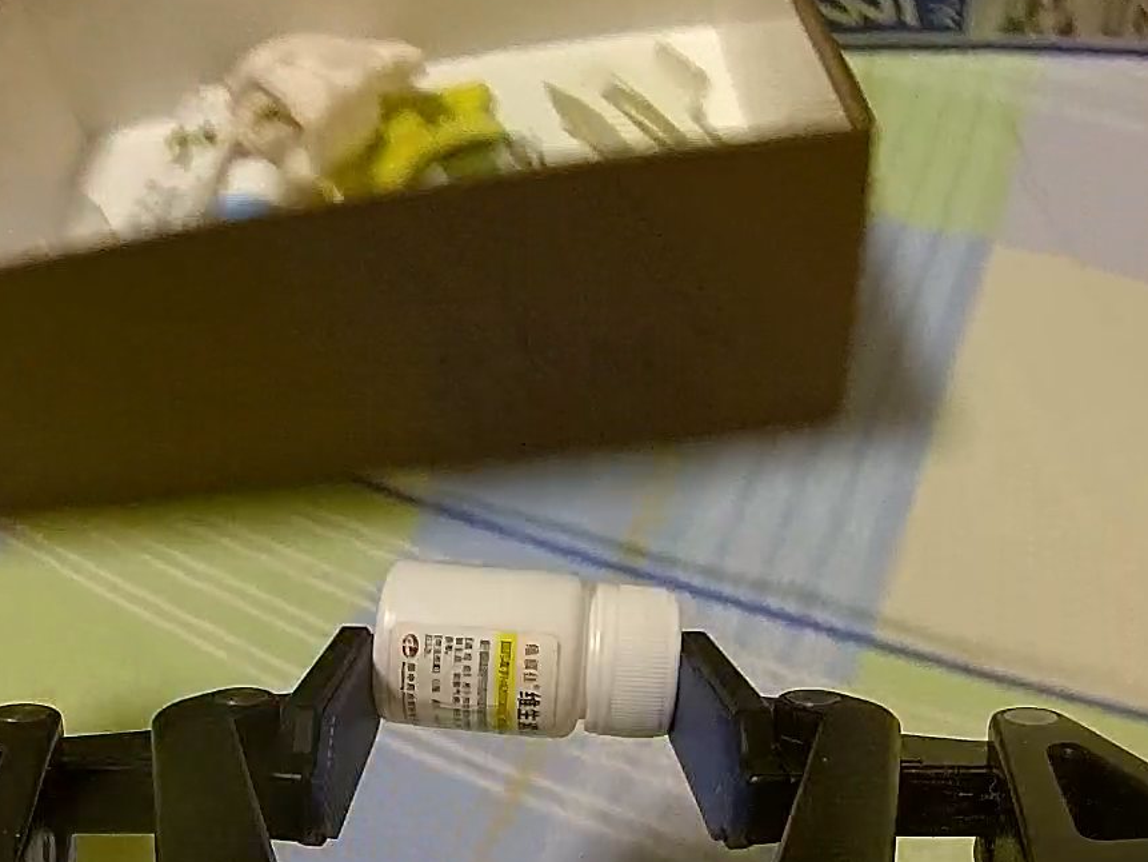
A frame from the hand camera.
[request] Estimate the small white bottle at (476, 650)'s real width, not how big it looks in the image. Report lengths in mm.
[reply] 23
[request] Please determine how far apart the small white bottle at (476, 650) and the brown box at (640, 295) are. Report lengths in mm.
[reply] 148
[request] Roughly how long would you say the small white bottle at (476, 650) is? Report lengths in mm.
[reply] 41
